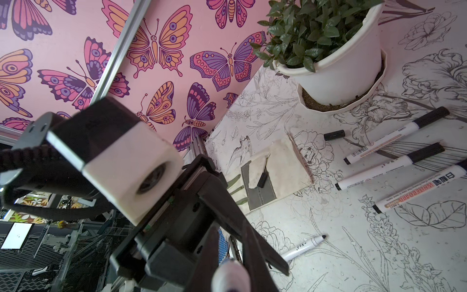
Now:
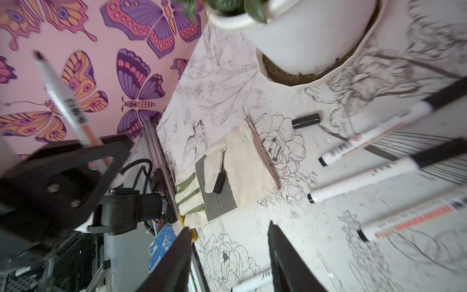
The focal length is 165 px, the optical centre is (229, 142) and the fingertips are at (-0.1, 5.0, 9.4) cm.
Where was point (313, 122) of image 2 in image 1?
[339, 136]
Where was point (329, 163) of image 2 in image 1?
[351, 161]
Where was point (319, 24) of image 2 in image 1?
[344, 75]
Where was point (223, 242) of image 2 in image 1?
[261, 228]
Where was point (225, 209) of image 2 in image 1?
[265, 200]
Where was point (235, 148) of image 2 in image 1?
[277, 154]
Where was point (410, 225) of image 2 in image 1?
[408, 197]
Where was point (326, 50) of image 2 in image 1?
[349, 90]
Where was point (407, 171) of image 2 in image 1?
[405, 164]
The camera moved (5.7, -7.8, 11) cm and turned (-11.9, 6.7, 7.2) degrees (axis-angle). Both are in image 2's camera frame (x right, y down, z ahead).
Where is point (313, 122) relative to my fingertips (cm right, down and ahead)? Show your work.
In image 1: (339, 136)
Lens distortion: small
Corrected for the turn = (339, 136) rotated by (11.9, -6.7, -7.2) degrees = (313, 90)
Shift in y = 90 - 122 = -32 px
Pixels from centre = 90 - 142 = -52 px
Depth = (focal length * move down - pixels from centre * move ahead) / shift = (165 * (-7.8) - (-52) * 11) / (-32) = (-1287 - (-572)) / (-32) = -715 / (-32) = 22.3 cm
Right of the camera ≈ 11.4 cm
Down from the camera ≈ -2.5 cm
From the fingertips = (right, down, depth) - fingertips = (11.4, -2.5, 22.3) - (-0.1, 5.0, 9.4) = (11.5, -7.5, 12.9) cm
Between the fingers? no
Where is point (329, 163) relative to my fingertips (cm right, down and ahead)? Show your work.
In image 1: (351, 161)
Lens distortion: small
Corrected for the turn = (351, 161) rotated by (11.9, -6.7, -7.2) degrees = (323, 113)
Shift in y = 113 - 163 = -50 px
Pixels from centre = 113 - 142 = -29 px
Depth = (focal length * move down - pixels from centre * move ahead) / shift = (165 * (-7.8) - (-29) * 11) / (-50) = (-1287 - (-319)) / (-50) = -968 / (-50) = 19.4 cm
Right of the camera ≈ 11.9 cm
Down from the camera ≈ 2.3 cm
From the fingertips = (right, down, depth) - fingertips = (11.9, 2.3, 19.4) - (-0.1, 5.0, 9.4) = (12.0, -2.7, 10.0) cm
Between the fingers? no
